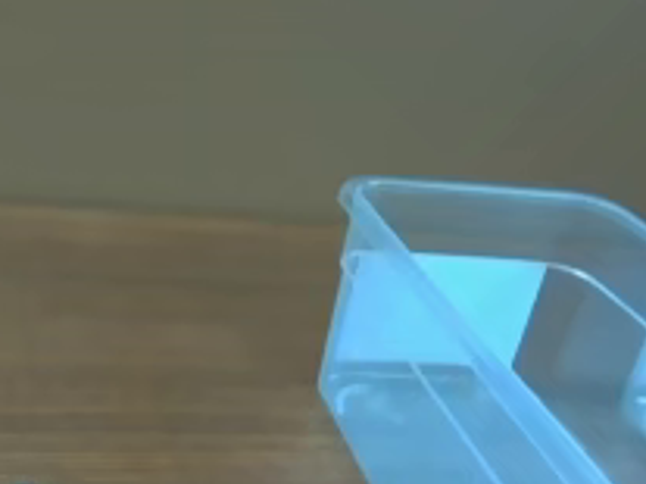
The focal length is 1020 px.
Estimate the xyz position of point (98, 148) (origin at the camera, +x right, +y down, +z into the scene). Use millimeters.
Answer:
(-136, -57, 612)

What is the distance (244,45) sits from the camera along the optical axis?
2.014 ft

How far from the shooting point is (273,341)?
1.704ft

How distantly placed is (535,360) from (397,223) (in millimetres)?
109

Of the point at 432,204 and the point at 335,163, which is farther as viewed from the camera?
the point at 335,163

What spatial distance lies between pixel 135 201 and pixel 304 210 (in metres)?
0.11

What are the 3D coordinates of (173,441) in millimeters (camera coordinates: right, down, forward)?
(-62, 84, 421)

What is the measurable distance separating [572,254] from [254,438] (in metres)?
0.17

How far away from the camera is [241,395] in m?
0.47

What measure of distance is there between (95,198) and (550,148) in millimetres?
292

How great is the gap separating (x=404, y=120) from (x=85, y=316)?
25.9 centimetres

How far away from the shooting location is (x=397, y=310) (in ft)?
1.34

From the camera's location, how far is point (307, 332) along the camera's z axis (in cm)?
53.8

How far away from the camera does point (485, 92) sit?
2.213ft

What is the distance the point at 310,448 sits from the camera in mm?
442

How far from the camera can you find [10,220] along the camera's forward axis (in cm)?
58.4

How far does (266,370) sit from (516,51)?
282mm

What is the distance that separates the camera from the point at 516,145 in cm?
69.9

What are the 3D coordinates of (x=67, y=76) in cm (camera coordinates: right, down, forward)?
(-14.8, -9.7, 58.7)
